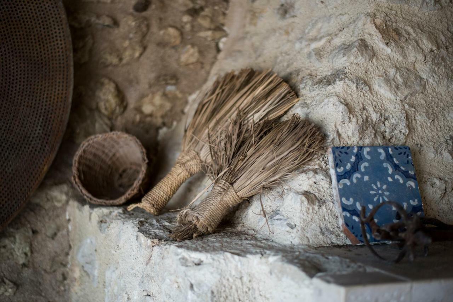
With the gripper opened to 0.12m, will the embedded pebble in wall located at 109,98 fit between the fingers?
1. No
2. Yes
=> 2
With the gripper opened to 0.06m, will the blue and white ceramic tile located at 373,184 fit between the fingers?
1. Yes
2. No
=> 2
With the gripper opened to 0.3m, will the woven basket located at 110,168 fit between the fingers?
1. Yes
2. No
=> 1
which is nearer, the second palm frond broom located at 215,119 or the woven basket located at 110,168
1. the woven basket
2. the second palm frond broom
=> 2
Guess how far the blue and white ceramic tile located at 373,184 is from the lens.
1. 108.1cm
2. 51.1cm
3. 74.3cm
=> 3
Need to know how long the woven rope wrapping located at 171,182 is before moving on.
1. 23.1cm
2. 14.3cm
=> 2
